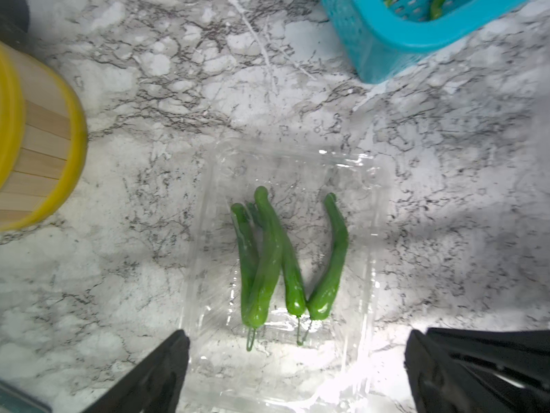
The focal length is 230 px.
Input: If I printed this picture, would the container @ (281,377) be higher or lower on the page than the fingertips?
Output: The container @ (281,377) is lower in the picture.
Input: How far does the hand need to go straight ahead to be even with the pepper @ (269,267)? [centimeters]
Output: Around 8.3 centimeters forward.
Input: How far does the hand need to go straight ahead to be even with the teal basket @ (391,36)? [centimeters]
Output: Around 7.9 centimeters forward.
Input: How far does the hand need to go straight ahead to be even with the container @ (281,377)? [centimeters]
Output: Around 6.0 centimeters forward.
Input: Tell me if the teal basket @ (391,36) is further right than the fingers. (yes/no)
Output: Yes.
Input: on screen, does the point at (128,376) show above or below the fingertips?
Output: The point at (128,376) appears below the fingertips in the frame.
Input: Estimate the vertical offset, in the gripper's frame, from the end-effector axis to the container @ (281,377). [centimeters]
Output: You'd move 13.4 centimeters down.
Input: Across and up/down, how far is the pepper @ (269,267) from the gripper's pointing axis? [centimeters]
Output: The gripper should go 1.7 centimeters left and 3.4 centimeters down.
